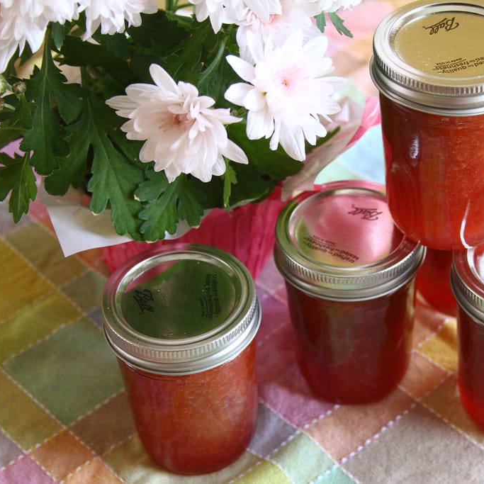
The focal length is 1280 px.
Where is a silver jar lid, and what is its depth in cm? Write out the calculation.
Location: (181, 308)
Opposite edges: (103, 319), (257, 300)
Span in the image = √((257 − 103)² + (319 − 300)²) = 155 px
True span ≈ 7.3 cm
Distance = focal length × true span ÷ span in the image = 1280 × 7.3 ÷ 155 = 60.3 cm
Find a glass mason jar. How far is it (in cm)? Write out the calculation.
Location: (186, 353)
Opposite edges: (170, 246), (205, 473)
Span in the image = √((205 − 170)² + (473 − 246)²) = 230 px
True span ≈ 10.8 cm
Distance = focal length × true span ÷ span in the image = 1280 × 10.8 ÷ 230 = 60.1 cm
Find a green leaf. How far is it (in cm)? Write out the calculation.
Location: (108, 166)
Opposite edges: (88, 99), (134, 239)
Span in the image = √((134 − 88)² + (239 − 99)²) = 147 px
True span ≈ 6.8 cm
Distance = focal length × true span ÷ span in the image = 1280 × 6.8 ÷ 147 = 59.2 cm
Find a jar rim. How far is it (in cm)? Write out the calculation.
Location: (189, 345)
Opposite edges: (103, 322), (259, 307)
Span in the image = √((259 − 103)² + (322 − 307)²) = 157 px
True span ≈ 7.2 cm
Distance = focal length × true span ÷ span in the image = 1280 × 7.2 ÷ 157 = 58.7 cm
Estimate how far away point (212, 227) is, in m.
0.664
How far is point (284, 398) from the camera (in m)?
0.655
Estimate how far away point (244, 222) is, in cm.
66.6
